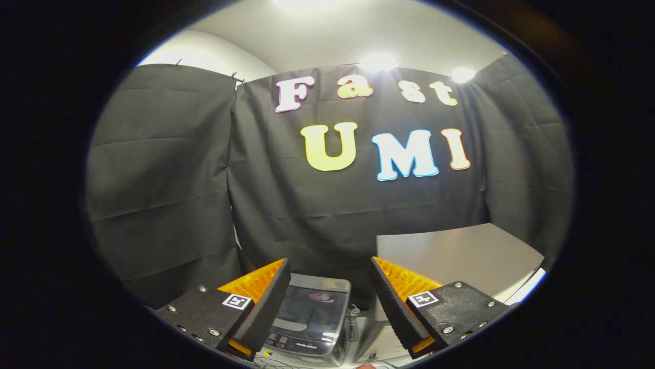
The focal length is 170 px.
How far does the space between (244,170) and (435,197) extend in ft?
3.746

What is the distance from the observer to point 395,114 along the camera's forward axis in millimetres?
894

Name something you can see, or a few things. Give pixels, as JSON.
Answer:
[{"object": "small grey washing machine", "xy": [312, 318]}]

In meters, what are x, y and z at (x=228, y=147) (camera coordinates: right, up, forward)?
(-0.663, 0.321, 0.890)

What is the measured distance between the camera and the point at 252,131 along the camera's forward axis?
92.5 cm

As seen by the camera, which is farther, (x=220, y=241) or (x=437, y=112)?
(x=437, y=112)

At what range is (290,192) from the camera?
934 millimetres

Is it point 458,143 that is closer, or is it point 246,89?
point 458,143

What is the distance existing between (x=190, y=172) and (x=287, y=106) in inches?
29.93

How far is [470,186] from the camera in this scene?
0.801 m

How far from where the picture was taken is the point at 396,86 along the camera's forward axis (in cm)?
88.5

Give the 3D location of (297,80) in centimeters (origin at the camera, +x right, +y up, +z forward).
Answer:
(-25.4, 92.0, 94.6)

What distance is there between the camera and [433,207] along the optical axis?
0.861 metres

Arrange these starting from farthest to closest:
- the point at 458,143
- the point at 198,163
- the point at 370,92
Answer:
the point at 370,92 > the point at 458,143 > the point at 198,163

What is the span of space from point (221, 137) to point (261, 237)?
763 millimetres

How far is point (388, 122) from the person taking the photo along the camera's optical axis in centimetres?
90.7

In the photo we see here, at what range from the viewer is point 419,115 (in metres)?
0.862

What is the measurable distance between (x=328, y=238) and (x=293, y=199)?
32.5 cm
